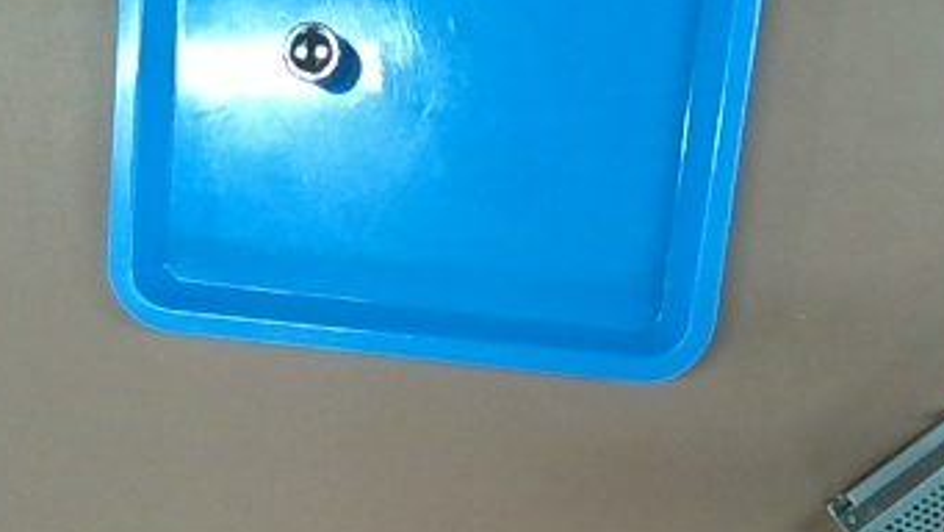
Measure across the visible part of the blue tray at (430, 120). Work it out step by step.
Actual size ≈ 33.3 cm
Edge pixels: (121, 69), (743, 135)
Apparent size = √((743 - 121)² + (135 - 69)²) = 625 px
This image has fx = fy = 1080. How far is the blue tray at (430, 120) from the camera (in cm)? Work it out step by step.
Distance from the camera = focal length · actual size / apparent size = 1080 · 33.3 / 625 = 57.5 cm
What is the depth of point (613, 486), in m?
0.632
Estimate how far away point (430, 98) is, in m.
0.594
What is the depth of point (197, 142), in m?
0.600
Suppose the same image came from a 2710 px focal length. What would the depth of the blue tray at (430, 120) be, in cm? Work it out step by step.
Distance from the camera = focal length · actual size / apparent size = 2710 · 33.3 / 625 = 144.4 cm
